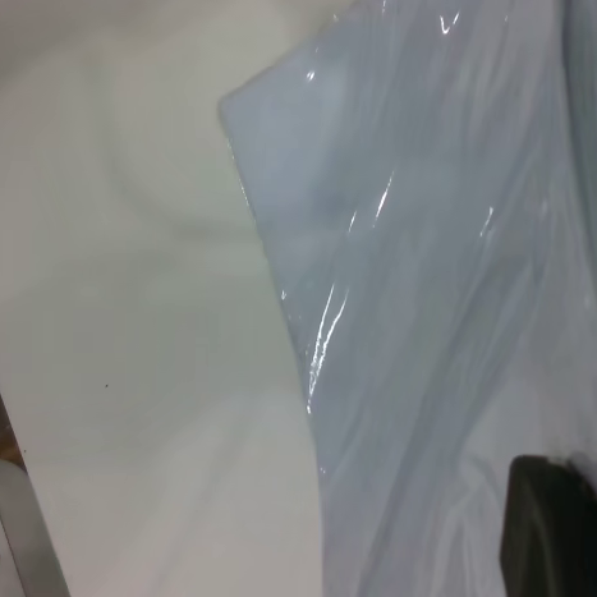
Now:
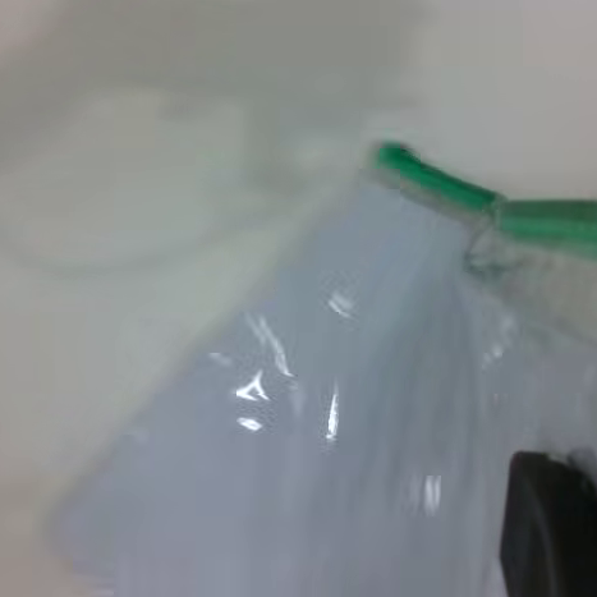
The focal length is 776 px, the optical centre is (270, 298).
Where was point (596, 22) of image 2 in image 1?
out of view
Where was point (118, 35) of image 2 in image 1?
out of view
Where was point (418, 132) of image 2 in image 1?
out of view
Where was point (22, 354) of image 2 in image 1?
[199, 147]
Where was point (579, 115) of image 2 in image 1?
out of view
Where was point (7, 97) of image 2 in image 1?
out of view
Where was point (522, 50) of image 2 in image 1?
out of view
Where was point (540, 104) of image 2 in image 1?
out of view
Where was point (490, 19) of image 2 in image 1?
out of view
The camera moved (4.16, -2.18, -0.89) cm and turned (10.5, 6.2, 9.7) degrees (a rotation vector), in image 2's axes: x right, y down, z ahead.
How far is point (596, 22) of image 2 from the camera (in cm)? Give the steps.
Match in image 1: out of view, so can't triangulate
Depth by eye ≈ 35.3 cm
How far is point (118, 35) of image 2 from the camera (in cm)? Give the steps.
Match in image 1: out of view, so can't triangulate
Depth by eye ≈ 44.2 cm
